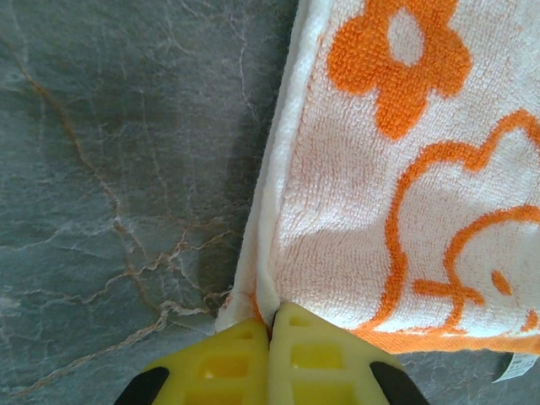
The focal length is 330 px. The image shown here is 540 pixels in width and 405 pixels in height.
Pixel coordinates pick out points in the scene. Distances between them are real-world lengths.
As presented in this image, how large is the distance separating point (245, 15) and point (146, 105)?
3.3 cm

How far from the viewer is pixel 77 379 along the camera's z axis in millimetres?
88

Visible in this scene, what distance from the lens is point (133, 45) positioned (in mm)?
73

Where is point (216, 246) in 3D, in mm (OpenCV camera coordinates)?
(-14, 12, 94)

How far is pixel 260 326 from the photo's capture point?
0.079 m

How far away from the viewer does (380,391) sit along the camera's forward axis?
5.5 cm

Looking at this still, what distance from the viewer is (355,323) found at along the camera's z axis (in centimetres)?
10.3

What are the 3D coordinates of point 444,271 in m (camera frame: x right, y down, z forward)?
(0.064, 0.024, 0.117)

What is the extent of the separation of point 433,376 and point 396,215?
10.3 centimetres

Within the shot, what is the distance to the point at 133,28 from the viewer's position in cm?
7.2

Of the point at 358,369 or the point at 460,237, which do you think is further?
the point at 460,237

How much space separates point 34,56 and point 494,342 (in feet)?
0.616

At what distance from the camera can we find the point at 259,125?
9.0 centimetres

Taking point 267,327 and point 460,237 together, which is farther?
point 460,237

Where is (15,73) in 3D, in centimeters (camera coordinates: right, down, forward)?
(-5.0, -2.6, 6.6)

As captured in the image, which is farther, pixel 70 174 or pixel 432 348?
pixel 432 348

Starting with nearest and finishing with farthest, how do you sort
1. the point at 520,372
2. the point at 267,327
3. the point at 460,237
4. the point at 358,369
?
the point at 358,369
the point at 267,327
the point at 460,237
the point at 520,372

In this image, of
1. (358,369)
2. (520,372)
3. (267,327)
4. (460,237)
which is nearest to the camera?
(358,369)

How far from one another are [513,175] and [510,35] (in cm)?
4.9

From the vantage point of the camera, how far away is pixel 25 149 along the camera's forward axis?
70 mm

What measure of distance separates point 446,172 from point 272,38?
0.240 feet

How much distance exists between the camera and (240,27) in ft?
0.266

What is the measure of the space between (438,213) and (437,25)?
60 millimetres
